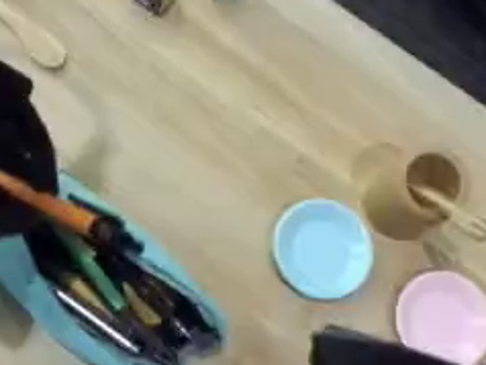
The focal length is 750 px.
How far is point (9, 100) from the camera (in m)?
0.329
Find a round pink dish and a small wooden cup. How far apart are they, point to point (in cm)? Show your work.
Round pink dish: pixel (444, 306), depth ≈ 58.5 cm
Small wooden cup: pixel (395, 170), depth ≈ 55.6 cm
Difference across the image ≈ 11.3 cm
Depth difference = 58.5 - 55.6 = 2.9 cm
Total distance = √(difference across the image² + depth difference²) = √(11.3² + 2.9²) = 11.7 cm
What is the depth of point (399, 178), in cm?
54.7
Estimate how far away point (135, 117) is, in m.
0.588
